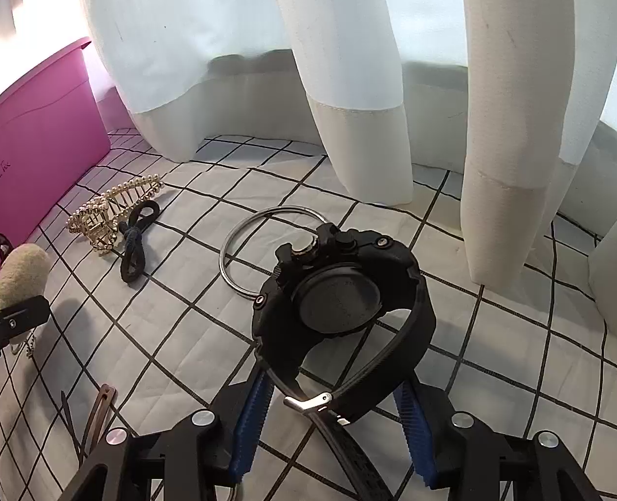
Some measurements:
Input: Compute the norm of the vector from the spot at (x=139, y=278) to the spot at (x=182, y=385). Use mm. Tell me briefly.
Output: ~90 millimeters
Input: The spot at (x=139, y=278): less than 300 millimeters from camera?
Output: Yep
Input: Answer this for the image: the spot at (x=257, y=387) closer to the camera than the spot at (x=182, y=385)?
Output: Yep
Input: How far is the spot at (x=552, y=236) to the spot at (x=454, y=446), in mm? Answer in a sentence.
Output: It's about 186 millimeters.
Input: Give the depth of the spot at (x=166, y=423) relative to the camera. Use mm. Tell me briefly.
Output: 121 millimeters.
